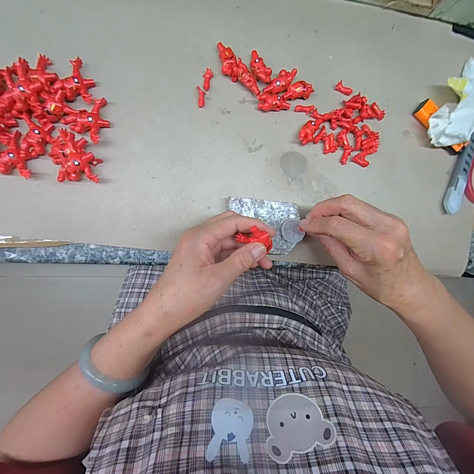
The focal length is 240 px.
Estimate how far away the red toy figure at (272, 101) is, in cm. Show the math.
Edge pixels: (257, 104), (290, 104)
Physical size ≈ 3.9 cm
Size in pixels = 290 - 257 = 33 px
Distance = focal length * physical size / size in pixels = 240 * 3.9 / 33 = 28.4 cm
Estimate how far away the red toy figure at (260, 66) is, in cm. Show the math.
Edge pixels: (251, 56), (270, 80)
Physical size ≈ 3.8 cm
Size in pixels = sqrt((270 - 251)^2 + (80 - 56)^2) = 31 px
Distance = focal length * physical size / size in pixels = 240 * 3.8 / 31 = 29.4 cm
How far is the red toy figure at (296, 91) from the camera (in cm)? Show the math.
Edge pixels: (283, 93), (313, 91)
Physical size ≈ 3.7 cm
Size in pixels = sqrt((313 - 283)^2 + (93 - 91)^2) = 30 px
Distance = focal length * physical size / size in pixels = 240 * 3.7 / 30 = 29.6 cm
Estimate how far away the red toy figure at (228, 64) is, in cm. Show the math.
Edge pixels: (219, 42), (236, 82)
Physical size ≈ 5.1 cm
Size in pixels = sqrt((236 - 219)^2 + (82 - 42)^2) = 43 px
Distance = focal length * physical size / size in pixels = 240 * 5.1 / 43 = 28.5 cm
